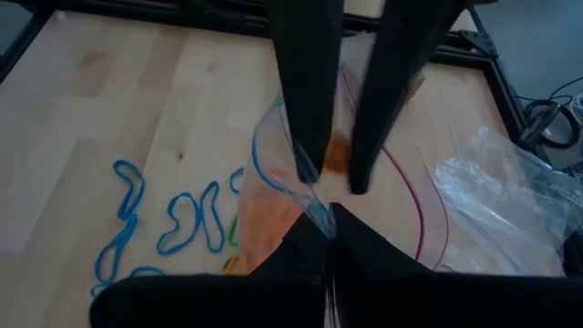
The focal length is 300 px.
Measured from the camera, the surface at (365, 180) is eighty-nine millimetres away.
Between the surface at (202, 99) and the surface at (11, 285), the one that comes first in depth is the surface at (11, 285).
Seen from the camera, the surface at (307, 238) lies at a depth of seventy-five millimetres.
